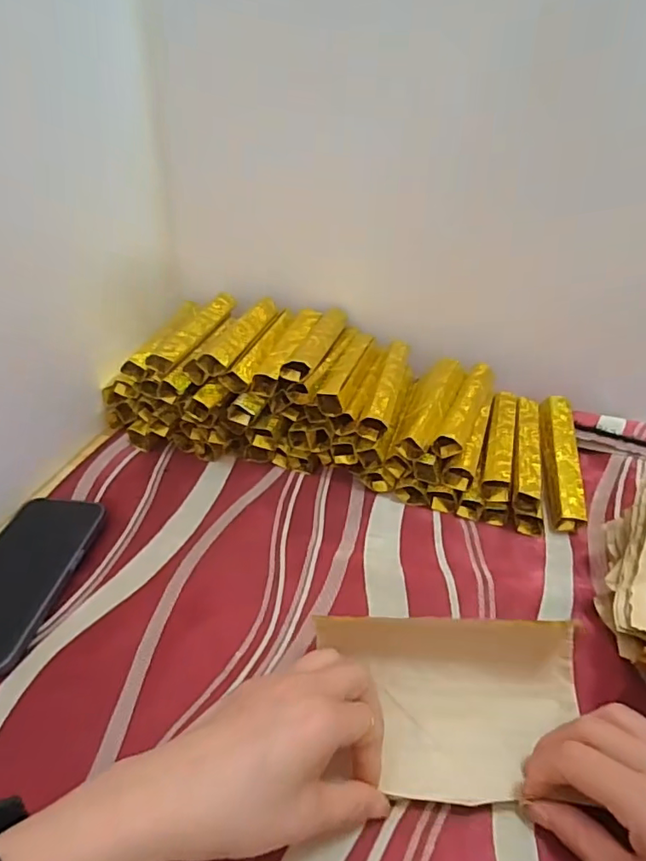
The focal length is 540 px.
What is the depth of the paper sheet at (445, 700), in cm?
31.3
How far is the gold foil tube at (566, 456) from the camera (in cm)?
46.6
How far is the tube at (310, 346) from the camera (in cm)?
50.4
